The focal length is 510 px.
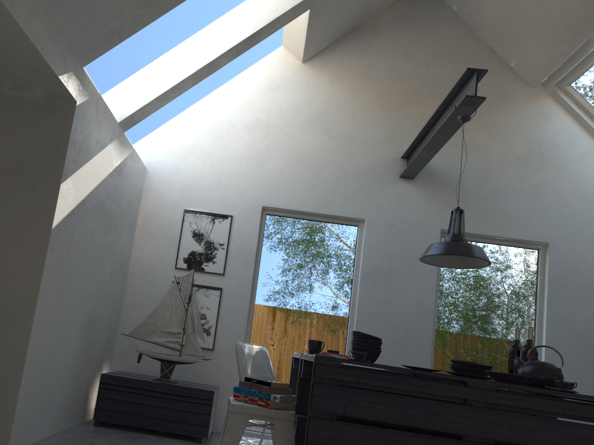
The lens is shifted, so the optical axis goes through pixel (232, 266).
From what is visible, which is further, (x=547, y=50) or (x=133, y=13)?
(x=547, y=50)

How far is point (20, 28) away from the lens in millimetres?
2435

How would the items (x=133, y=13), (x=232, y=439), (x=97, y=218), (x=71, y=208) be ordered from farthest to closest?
(x=97, y=218) → (x=71, y=208) → (x=133, y=13) → (x=232, y=439)

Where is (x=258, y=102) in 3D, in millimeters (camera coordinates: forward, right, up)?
(5022, 256, 1614)

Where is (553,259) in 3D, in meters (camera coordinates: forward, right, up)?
(4.64, 2.91, 0.05)

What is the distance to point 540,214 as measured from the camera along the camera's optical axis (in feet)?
15.4

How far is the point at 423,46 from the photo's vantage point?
5.03 metres

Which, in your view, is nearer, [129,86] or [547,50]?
[129,86]

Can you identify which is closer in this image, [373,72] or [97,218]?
[97,218]

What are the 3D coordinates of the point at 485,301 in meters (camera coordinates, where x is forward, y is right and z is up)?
(4.68, 2.31, -0.33)

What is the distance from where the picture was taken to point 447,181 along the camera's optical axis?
480cm

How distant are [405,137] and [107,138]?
9.34 feet

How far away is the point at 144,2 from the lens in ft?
9.93

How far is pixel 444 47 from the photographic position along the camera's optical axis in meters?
5.02

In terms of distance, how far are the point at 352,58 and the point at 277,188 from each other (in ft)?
5.04

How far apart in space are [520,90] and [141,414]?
15.2 feet

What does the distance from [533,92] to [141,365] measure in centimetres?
458

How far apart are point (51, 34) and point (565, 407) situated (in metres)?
3.10

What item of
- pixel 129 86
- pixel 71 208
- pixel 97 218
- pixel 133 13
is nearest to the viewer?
pixel 133 13

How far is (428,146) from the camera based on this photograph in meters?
4.08

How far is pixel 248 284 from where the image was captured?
473 cm

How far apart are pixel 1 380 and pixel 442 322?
3.70 meters

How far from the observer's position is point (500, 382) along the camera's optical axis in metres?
2.27
